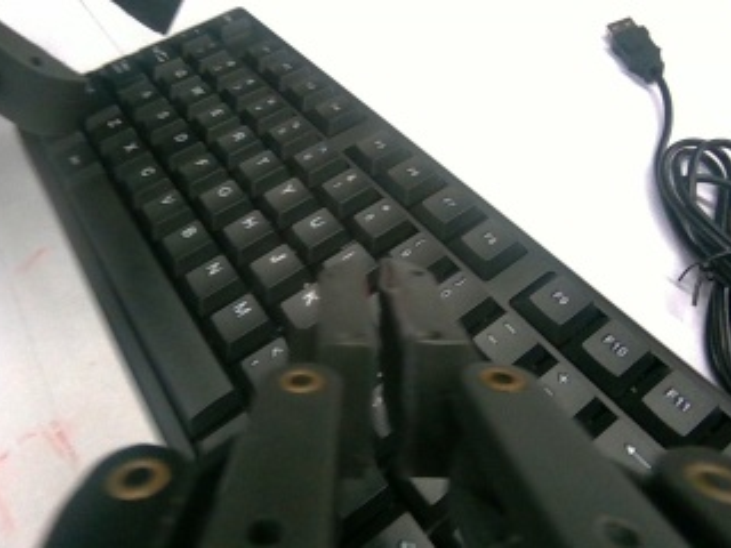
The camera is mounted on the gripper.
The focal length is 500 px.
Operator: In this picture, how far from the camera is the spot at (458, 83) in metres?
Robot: 0.244
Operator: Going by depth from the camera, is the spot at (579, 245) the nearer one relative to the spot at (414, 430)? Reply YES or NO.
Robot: NO
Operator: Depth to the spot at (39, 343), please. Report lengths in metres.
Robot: 0.163
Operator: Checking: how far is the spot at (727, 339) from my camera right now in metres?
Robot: 0.163
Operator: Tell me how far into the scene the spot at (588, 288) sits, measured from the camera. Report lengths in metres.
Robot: 0.152
